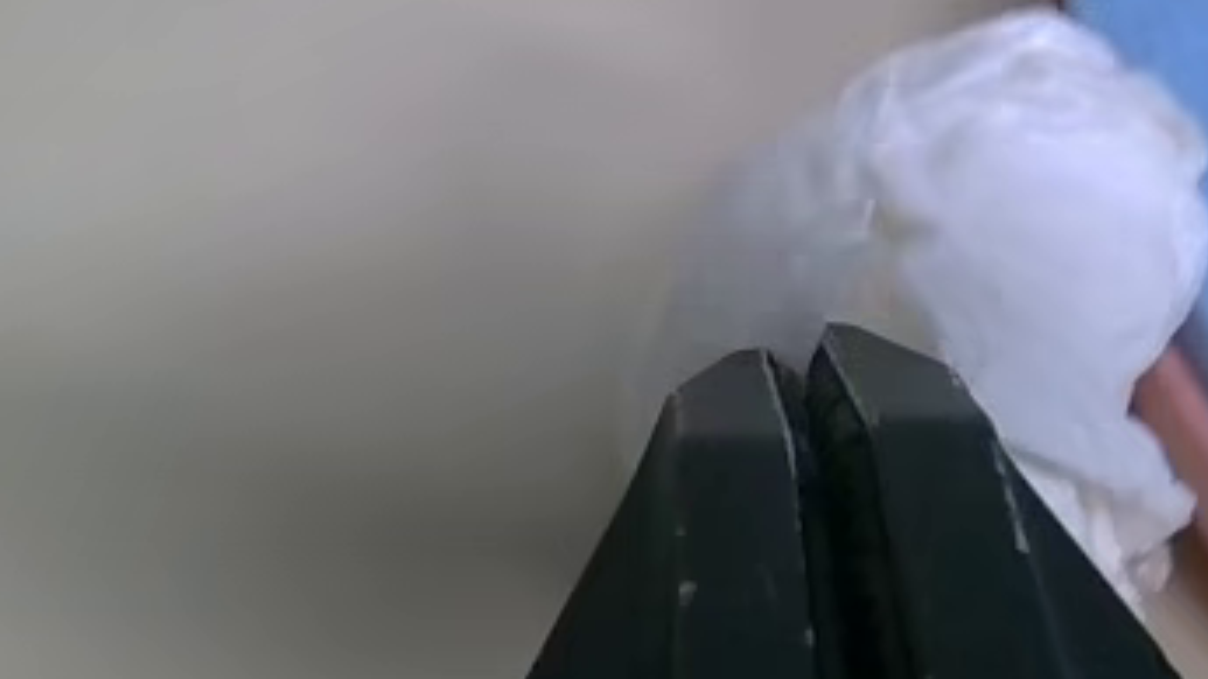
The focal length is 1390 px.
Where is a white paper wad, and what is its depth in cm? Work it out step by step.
Pixel: (1020, 257)
Edges: (731, 177), (1172, 338)
Span in pixels = sqrt((1172 - 731)^2 + (338 - 177)^2) = 469 px
True span: about 3.8 cm
Distance = focal length * true span / span in pixels = 1390 * 3.8 / 469 = 11.3 cm
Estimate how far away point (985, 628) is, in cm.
6.4
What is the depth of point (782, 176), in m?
0.114
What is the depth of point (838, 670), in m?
0.068
